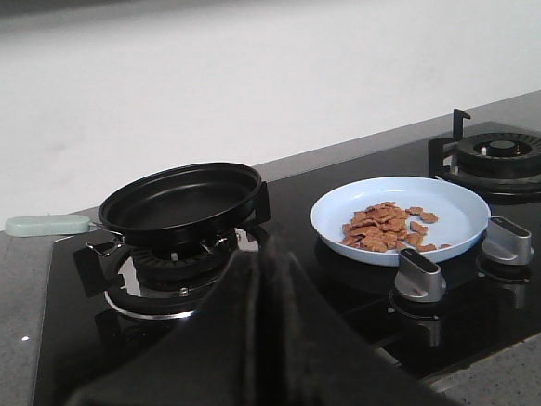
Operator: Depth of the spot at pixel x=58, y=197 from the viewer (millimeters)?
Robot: 688 millimeters
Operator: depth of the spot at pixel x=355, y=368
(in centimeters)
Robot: 6.7 centimeters
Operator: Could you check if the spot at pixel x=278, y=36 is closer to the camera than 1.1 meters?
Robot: yes
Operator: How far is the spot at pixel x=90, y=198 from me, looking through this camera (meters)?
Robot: 0.706 meters
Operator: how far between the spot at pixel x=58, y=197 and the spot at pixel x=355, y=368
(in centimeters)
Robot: 70.4 centimeters
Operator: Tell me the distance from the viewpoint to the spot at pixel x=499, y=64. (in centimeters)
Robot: 91.2 centimeters
